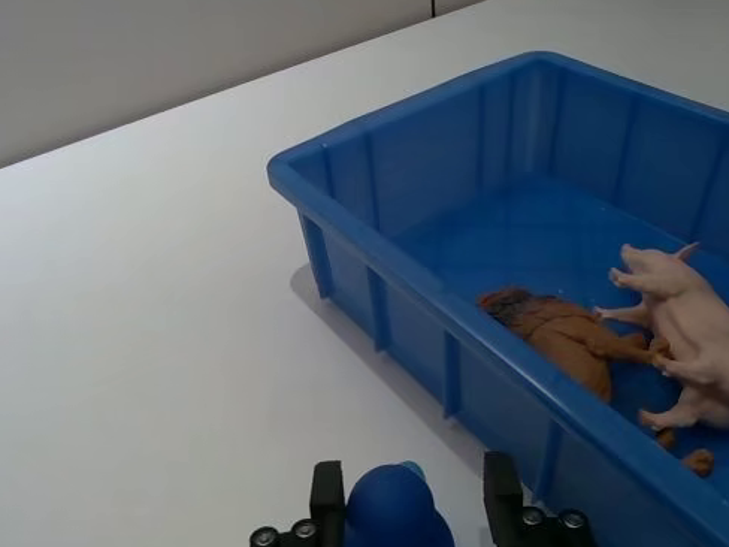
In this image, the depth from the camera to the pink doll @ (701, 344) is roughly 21 centimeters.
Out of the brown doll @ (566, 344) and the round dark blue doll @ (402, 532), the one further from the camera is the brown doll.
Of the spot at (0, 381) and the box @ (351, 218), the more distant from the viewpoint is the spot at (0, 381).
